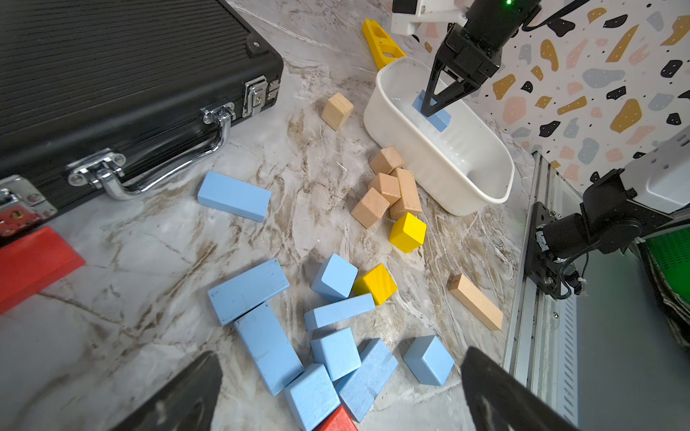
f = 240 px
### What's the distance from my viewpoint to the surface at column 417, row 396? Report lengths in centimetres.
Approx. 24.0 cm.

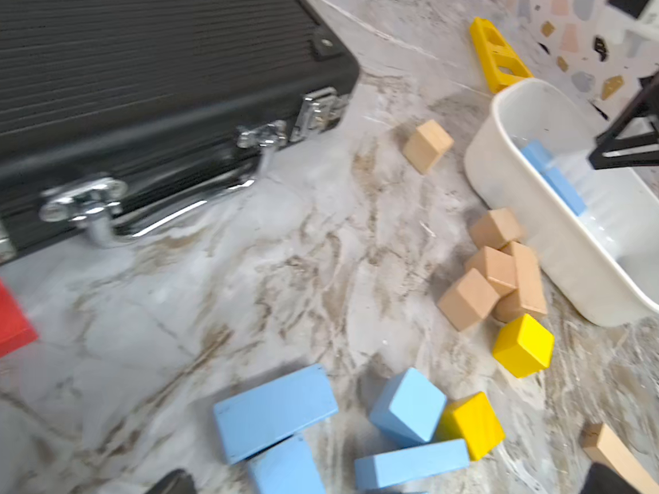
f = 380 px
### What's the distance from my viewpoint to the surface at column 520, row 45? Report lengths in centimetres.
Approx. 59.5 cm.

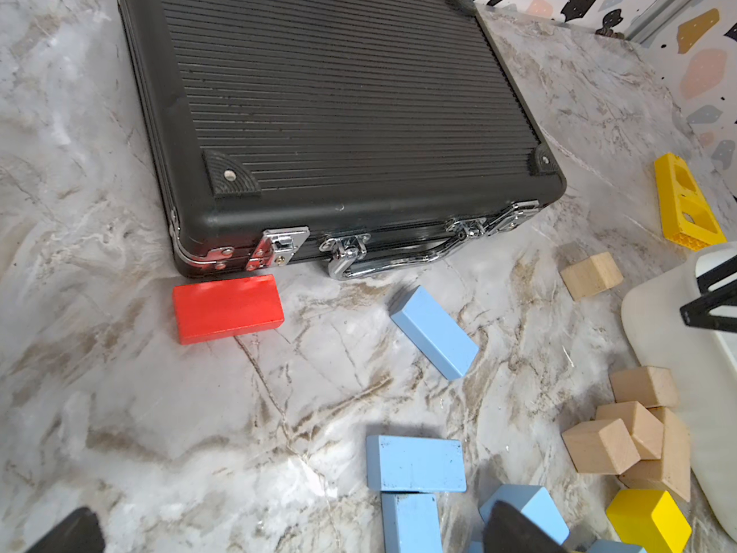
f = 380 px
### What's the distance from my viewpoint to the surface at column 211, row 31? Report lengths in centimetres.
Approx. 21.6 cm.

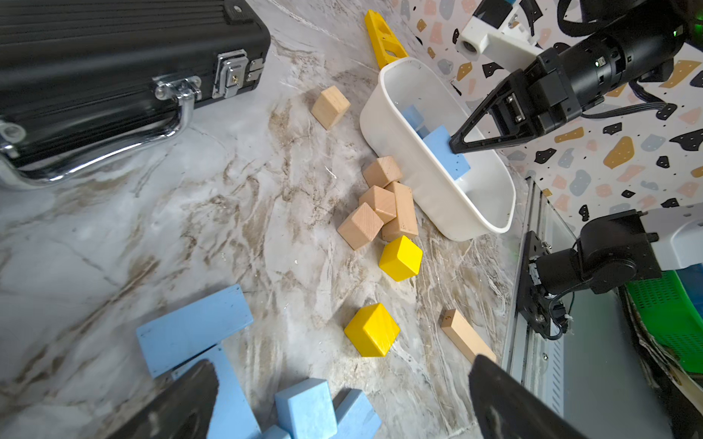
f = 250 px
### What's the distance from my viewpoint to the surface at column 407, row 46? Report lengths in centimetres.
Approx. 56.0 cm.

